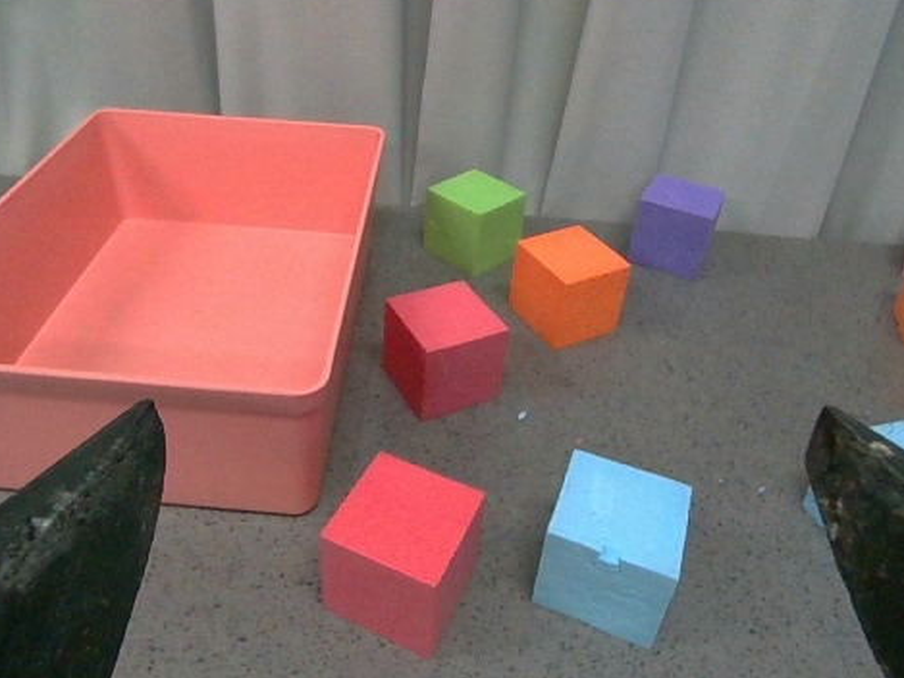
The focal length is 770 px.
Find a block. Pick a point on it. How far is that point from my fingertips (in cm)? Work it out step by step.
Where the fingertips would meet: at (487, 429), depth ≈ 10.2 cm
Block: at (399, 544), depth ≈ 34.7 cm
Forward = object depth - fingertip depth = 34.7 - 10.2 = 24.5 cm
Right of the fingertips ≈ -1.4 cm
Down from the fingertips ≈ 9.6 cm
Total distance = sqrt(forward^2 + right^2 + down^2) = sqrt(24.5^2 + (-1.4)^2 + 9.6^2) = 26.4 cm
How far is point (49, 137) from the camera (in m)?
0.750
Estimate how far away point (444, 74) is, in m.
0.677
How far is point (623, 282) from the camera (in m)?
0.564
